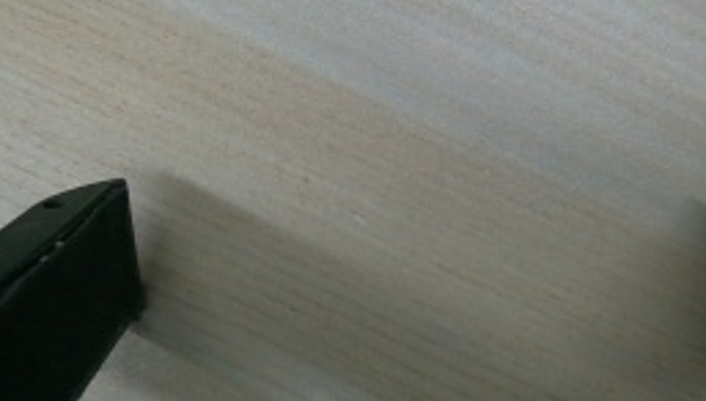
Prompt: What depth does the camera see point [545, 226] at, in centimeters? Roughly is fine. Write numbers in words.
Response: ten centimetres

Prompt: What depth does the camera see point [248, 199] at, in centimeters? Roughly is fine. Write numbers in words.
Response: ten centimetres

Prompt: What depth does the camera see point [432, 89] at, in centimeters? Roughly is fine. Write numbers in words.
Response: ten centimetres

